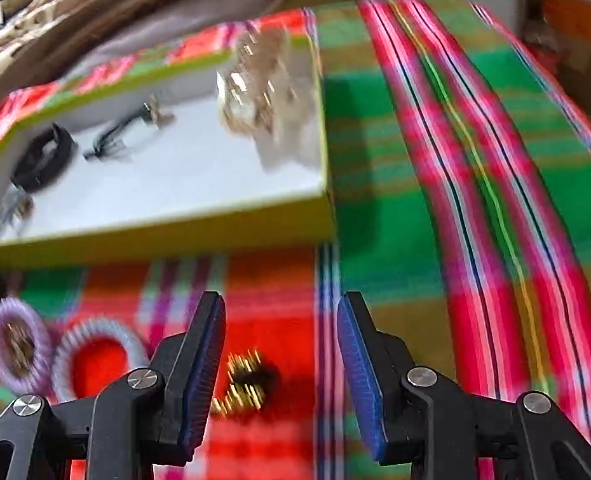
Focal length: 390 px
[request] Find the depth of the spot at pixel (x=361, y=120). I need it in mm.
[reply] 220mm
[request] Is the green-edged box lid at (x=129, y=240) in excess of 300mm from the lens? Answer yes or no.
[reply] no
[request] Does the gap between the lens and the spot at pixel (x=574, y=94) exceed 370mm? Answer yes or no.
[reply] yes
